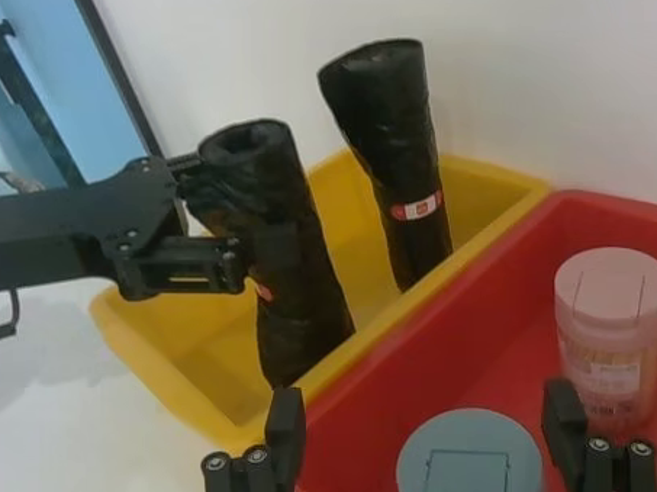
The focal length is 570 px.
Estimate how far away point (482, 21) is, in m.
0.329
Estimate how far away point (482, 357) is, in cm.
31.5
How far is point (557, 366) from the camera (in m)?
0.317
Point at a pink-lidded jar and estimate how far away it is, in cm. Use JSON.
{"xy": [612, 292], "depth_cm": 24.3}
